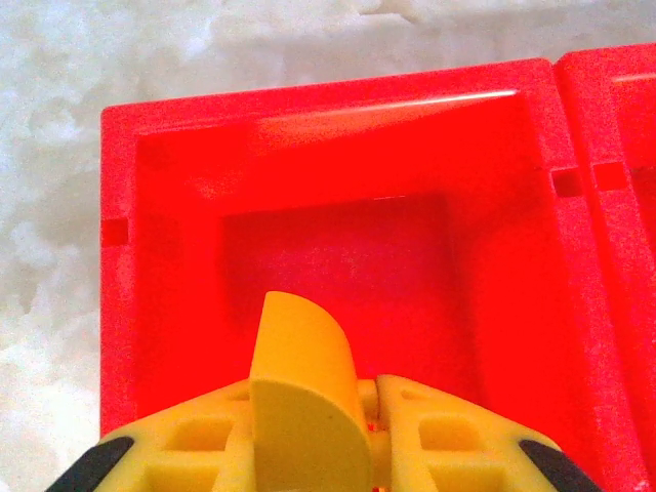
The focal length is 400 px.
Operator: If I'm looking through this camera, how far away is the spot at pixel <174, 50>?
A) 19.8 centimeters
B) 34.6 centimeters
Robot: A)
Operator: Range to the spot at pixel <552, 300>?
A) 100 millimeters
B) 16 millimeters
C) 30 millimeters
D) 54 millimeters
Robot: A)
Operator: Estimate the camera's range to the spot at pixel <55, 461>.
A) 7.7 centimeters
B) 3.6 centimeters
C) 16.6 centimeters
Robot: C)
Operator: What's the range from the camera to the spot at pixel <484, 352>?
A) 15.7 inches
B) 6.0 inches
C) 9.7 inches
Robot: B)
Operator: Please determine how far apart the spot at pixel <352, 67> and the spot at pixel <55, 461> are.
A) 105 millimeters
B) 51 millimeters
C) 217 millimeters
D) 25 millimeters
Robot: C)
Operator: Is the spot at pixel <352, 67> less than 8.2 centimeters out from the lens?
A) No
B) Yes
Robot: A)
